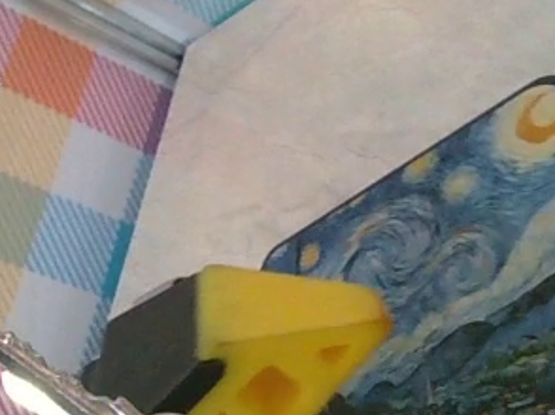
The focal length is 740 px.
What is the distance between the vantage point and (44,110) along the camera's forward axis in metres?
0.786

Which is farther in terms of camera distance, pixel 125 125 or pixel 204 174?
pixel 125 125

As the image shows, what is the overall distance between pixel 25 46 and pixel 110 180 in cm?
17.1

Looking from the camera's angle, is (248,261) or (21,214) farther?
(21,214)

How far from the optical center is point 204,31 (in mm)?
828

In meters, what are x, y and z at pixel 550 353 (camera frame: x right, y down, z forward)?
(0.081, 0.044, 0.229)

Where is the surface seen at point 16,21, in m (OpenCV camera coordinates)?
(-0.283, -0.201, 0.783)

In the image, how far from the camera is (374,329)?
0.143 metres

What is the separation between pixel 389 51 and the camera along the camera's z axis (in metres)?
0.495

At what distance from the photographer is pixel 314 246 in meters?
0.346

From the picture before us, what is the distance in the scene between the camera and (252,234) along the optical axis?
1.798 ft

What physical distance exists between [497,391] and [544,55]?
20.9 cm

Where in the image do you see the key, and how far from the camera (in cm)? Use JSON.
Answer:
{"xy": [68, 406], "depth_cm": 10.1}

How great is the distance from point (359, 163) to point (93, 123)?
43.4 centimetres

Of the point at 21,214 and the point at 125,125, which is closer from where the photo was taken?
the point at 21,214

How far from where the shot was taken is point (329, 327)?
139mm

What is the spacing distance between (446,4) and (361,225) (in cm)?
20.4

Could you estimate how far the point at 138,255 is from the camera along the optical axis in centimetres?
70.4
